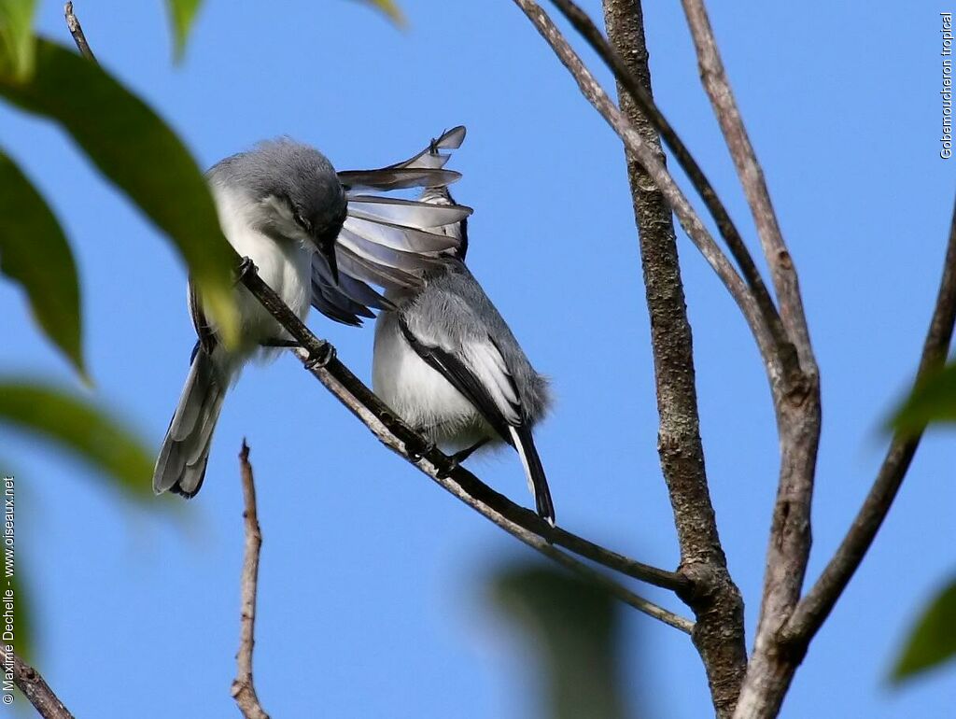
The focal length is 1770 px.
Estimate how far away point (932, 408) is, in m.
0.198
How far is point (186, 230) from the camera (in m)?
0.209
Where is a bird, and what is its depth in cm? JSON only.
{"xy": [458, 361], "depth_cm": 46.9}
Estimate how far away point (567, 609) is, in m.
0.216
